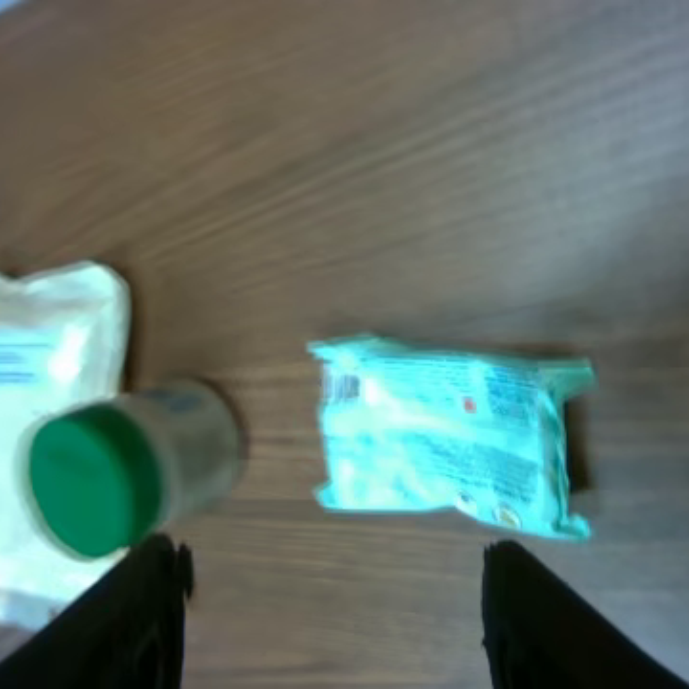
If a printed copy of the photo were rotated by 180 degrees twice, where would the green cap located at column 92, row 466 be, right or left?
Left
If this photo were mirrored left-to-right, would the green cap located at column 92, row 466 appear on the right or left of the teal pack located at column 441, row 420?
Right
